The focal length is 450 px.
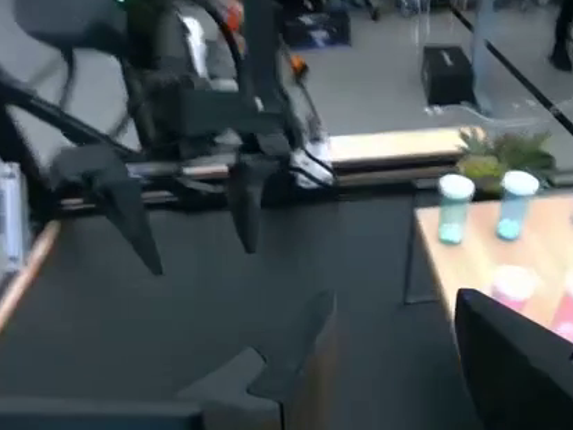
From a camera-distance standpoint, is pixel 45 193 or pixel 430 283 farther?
pixel 45 193

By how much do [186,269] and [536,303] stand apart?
44.4cm

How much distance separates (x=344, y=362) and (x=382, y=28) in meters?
3.974

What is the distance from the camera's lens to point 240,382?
6.2 centimetres

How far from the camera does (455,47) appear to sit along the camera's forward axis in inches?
114.08

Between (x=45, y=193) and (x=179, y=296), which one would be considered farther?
(x=45, y=193)

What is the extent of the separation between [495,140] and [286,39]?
3.358 metres

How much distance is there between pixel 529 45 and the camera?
3361 millimetres

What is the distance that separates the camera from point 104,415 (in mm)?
36

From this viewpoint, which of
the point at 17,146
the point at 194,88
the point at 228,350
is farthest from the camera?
the point at 17,146

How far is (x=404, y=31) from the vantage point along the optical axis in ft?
12.520

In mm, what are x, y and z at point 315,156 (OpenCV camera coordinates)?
(52, -100, 772)

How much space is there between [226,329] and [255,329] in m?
0.035

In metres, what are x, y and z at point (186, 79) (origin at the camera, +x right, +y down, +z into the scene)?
(-0.068, -0.094, 0.327)

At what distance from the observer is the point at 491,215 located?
1.381 ft

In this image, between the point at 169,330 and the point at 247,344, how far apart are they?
0.320 ft

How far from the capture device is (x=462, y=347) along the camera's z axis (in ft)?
0.306

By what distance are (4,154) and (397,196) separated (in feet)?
1.853

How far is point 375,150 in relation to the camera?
0.800m

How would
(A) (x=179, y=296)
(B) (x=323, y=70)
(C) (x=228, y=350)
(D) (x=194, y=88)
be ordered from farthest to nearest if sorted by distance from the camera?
(B) (x=323, y=70) → (A) (x=179, y=296) → (C) (x=228, y=350) → (D) (x=194, y=88)

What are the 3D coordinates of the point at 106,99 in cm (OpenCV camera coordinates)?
(-113.9, -74.0, 308.8)

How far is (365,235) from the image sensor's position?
63.5 centimetres

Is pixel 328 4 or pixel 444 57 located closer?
pixel 444 57
